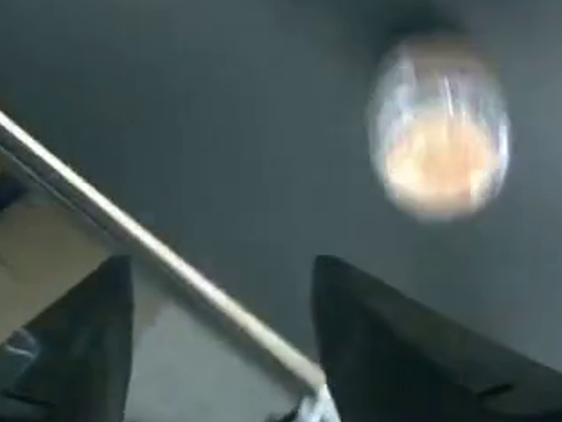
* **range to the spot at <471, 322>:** 27.4 cm.
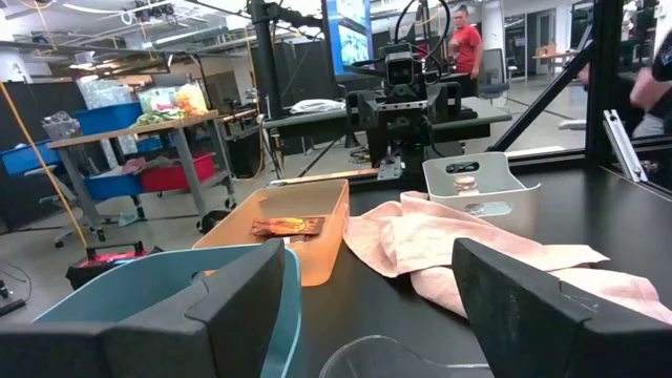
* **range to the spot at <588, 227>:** 45.4 cm.
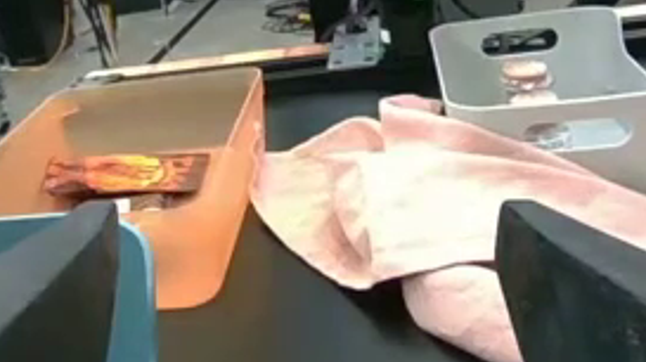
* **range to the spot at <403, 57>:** 76.6 cm.
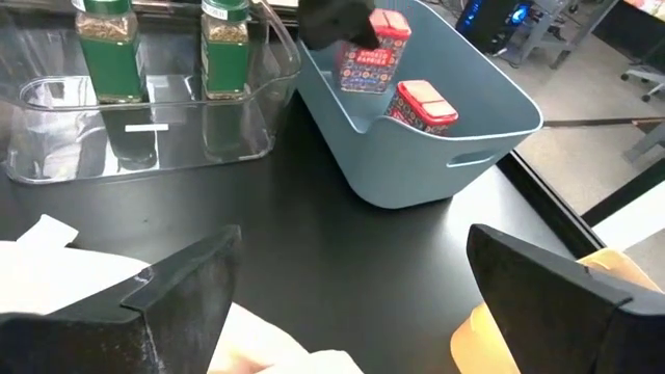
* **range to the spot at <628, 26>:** 349.4 cm.
